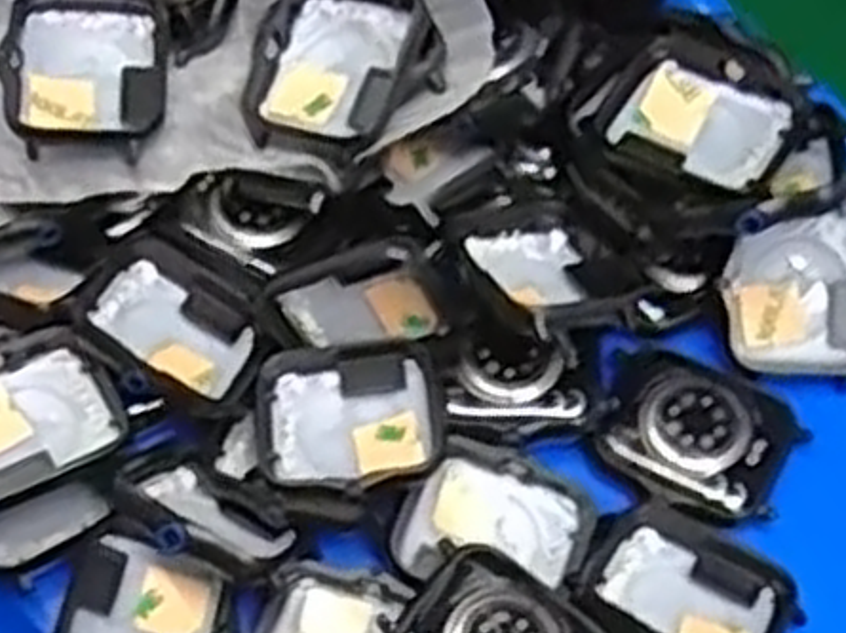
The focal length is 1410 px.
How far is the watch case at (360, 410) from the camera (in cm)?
32.8
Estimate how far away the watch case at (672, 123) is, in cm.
33.7
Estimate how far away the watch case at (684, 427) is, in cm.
33.2
